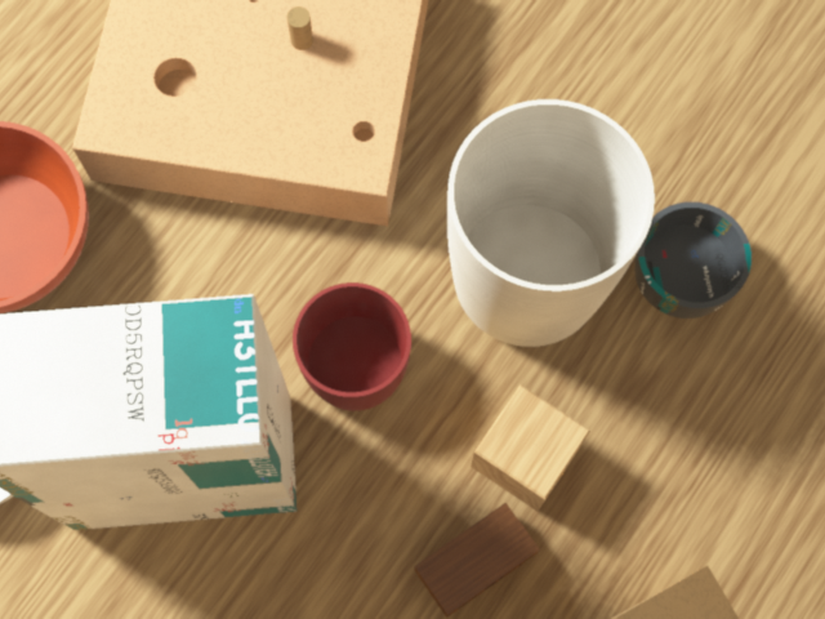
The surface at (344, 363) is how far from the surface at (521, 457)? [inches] 4.0 inches.
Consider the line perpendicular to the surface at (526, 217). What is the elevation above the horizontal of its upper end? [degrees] 90 deg.
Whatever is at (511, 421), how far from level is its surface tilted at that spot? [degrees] 0 deg.
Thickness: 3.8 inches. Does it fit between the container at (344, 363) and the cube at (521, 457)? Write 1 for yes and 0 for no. 0
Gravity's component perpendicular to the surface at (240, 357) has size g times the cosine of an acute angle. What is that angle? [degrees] 0 deg.
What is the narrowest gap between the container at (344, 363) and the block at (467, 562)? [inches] 2.8 inches.
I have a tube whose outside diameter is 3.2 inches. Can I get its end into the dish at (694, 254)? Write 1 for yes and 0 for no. 0
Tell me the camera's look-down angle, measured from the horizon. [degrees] 73 deg.
